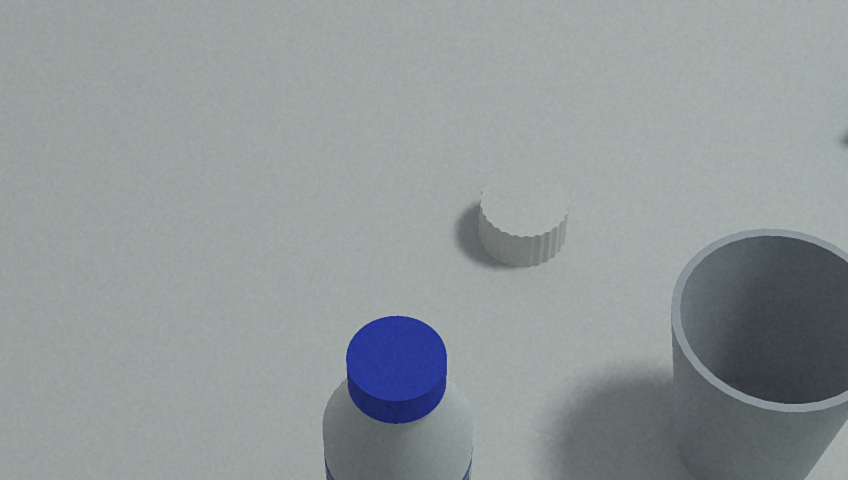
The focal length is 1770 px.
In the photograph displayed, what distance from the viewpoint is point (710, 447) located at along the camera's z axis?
2.004 ft

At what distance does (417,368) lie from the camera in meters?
0.52

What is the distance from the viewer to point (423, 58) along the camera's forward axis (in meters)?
0.77

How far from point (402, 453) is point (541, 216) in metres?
0.18

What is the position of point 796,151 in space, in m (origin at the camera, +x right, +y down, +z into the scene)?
(0.155, -0.037, 0.735)

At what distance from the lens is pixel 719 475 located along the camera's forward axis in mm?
625

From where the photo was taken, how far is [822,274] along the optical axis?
612mm

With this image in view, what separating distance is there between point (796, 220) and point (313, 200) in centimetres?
19.6

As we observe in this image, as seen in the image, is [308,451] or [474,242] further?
[474,242]

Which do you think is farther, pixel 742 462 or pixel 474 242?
pixel 474 242

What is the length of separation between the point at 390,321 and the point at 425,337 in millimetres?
12

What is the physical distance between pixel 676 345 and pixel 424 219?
0.519ft

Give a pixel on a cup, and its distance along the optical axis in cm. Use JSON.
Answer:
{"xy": [762, 349], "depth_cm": 64.9}

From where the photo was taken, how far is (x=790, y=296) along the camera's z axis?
626 mm

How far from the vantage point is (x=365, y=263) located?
700 mm

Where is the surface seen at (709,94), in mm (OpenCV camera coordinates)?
(122, -62, 753)

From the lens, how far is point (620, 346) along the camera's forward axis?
2.222ft

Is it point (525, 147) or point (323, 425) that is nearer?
point (323, 425)
